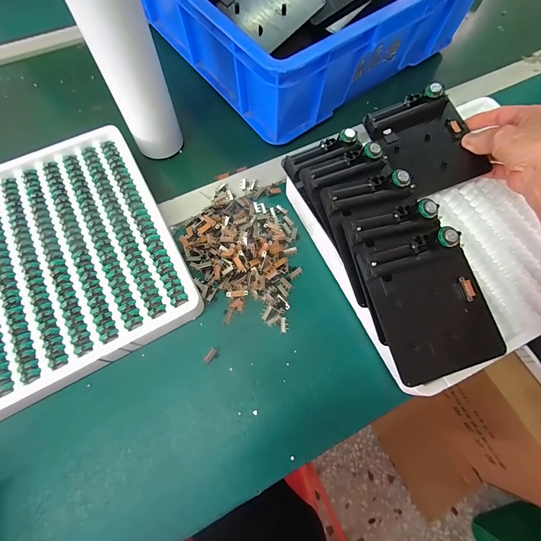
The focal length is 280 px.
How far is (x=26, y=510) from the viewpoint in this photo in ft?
0.821

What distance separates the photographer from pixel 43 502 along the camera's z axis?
0.828ft

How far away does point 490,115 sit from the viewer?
335 millimetres

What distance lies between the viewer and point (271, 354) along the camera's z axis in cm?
29.9

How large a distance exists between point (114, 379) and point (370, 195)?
1.087 feet

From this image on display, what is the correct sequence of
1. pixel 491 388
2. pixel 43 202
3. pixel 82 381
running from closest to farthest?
pixel 82 381, pixel 43 202, pixel 491 388

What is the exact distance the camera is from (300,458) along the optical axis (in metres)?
0.264

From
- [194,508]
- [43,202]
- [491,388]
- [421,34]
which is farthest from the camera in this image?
[491,388]

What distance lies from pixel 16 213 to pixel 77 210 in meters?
0.071

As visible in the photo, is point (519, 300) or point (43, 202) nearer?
point (519, 300)

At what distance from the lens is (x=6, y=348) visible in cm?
27.3

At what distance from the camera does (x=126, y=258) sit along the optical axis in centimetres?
30.8

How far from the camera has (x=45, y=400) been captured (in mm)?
279

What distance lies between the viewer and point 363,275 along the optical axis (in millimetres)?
273

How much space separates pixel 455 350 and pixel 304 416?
0.158 m

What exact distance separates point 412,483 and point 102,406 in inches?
39.74

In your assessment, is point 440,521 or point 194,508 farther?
point 440,521

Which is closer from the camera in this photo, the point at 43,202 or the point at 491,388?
the point at 43,202

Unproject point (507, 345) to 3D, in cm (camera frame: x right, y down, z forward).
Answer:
(22.8, 7.2, 26.9)

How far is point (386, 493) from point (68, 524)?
960mm

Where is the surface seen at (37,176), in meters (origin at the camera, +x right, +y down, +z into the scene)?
(-0.293, -0.119, 0.352)

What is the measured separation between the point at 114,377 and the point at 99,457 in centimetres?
7.1

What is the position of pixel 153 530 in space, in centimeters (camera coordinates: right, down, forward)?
(-10.1, 22.5, 24.2)
